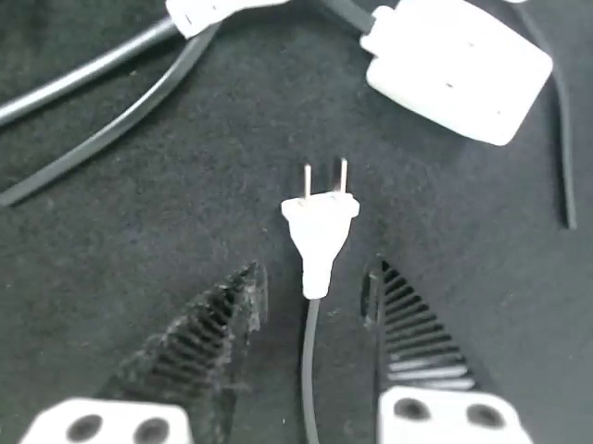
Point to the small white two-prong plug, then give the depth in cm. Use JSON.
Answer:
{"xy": [320, 227], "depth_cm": 14.1}

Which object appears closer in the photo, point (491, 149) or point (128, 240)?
point (128, 240)

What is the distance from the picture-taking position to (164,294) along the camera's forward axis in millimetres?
147

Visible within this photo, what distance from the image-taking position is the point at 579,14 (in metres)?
0.159

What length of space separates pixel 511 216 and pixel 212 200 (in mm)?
134

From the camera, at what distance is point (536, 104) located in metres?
0.170

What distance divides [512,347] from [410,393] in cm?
18.0

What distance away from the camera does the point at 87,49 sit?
0.369 ft

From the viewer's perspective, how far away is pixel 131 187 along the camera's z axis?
13.0cm

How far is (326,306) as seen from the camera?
0.174 m

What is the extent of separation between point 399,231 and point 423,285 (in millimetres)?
32

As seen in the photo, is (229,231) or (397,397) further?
(229,231)

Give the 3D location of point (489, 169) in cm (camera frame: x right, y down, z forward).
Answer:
(8.2, -1.9, 17.4)

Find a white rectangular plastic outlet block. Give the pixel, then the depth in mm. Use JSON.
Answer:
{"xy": [454, 65], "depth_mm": 130}

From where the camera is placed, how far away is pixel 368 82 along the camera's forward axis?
0.142 meters

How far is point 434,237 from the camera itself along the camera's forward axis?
0.585 feet

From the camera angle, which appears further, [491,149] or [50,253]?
[491,149]

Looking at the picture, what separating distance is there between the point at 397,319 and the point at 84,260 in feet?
0.319

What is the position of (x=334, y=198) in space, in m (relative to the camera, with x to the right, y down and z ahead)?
(0.015, -0.006, 0.147)
